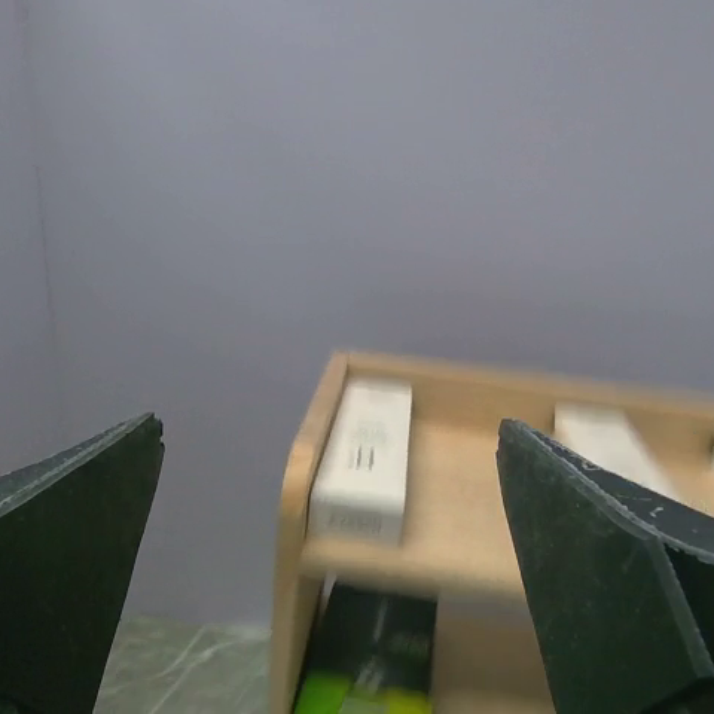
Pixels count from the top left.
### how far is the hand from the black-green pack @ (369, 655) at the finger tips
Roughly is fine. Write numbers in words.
Thirty-nine centimetres

